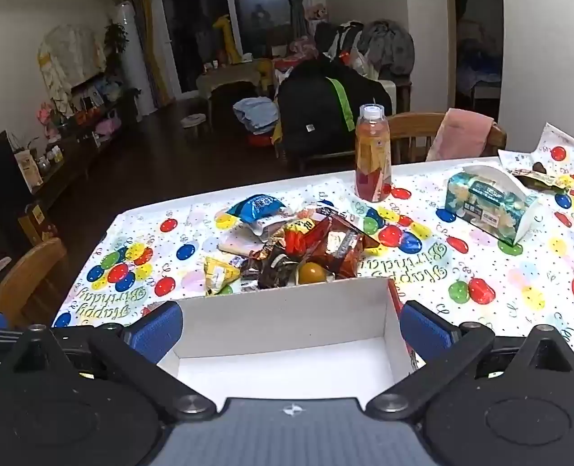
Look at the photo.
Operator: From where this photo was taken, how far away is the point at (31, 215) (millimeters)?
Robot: 1884
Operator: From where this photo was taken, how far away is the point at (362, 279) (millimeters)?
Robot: 352
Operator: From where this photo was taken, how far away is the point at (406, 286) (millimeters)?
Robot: 470
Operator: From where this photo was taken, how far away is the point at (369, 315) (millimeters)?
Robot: 384
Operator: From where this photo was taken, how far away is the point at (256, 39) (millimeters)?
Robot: 4352
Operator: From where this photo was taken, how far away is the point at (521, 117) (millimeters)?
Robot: 997
